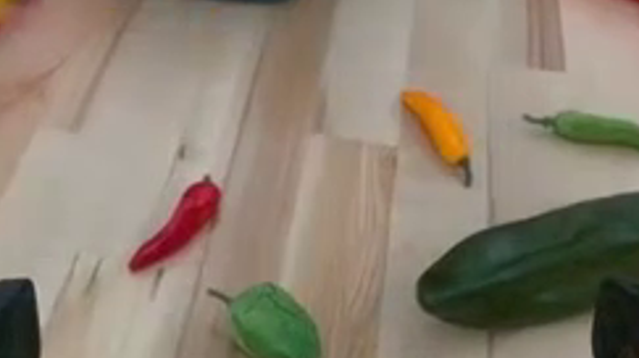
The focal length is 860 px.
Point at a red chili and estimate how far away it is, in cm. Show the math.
Location: (177, 222)
Edges: (135, 271), (218, 187)
Size in the image = sqrt((218 - 135)**2 + (271 - 187)**2) = 118 px
Real size ~ 5.3 cm
Depth = focal length * real size / size in the image = 860 * 5.3 / 118 = 38.6 cm
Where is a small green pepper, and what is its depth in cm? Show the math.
Location: (274, 327)
Edges: (242, 350), (292, 300)
Size in the image = sqrt((292 - 242)**2 + (350 - 300)**2) = 71 px
Real size ~ 2.7 cm
Depth = focal length * real size / size in the image = 860 * 2.7 / 71 = 32.7 cm
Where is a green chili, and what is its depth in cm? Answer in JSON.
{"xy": [598, 132], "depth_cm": 42.3}
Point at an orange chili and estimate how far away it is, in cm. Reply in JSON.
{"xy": [440, 130], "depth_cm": 41.5}
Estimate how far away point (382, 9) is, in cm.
49.7
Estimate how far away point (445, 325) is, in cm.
34.8
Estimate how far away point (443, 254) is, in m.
0.338
